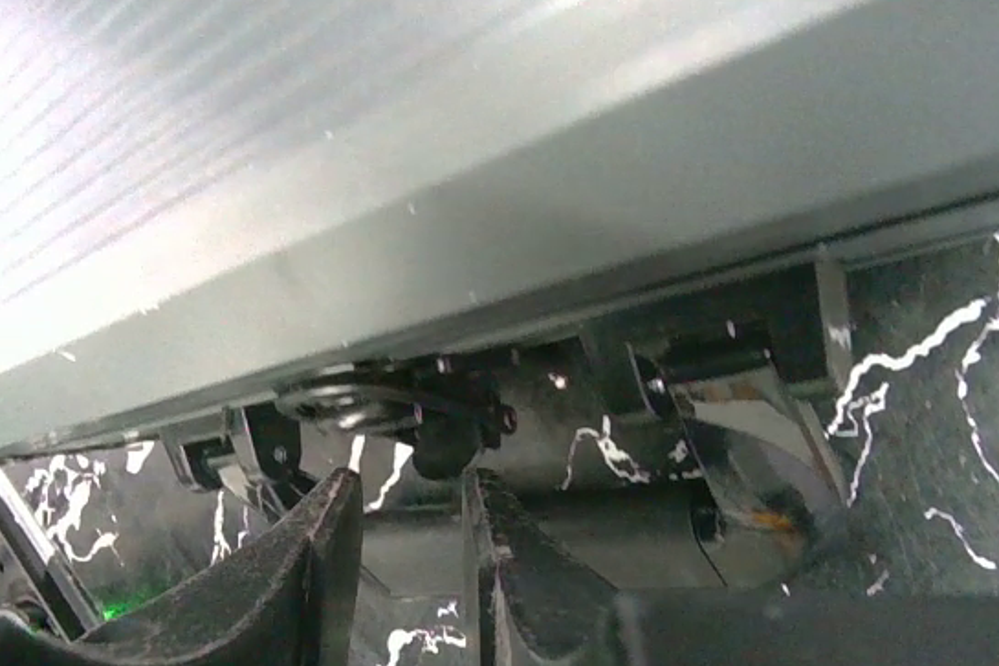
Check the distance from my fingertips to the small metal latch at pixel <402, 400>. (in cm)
About 1.8 centimeters from the small metal latch at pixel <402, 400>.

